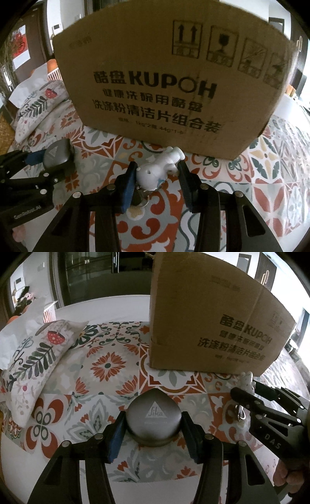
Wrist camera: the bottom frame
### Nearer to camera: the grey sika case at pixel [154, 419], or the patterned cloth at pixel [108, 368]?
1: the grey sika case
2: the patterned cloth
1

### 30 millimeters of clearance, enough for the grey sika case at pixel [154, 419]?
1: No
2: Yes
1

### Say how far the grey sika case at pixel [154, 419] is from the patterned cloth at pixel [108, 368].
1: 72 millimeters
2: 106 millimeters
2

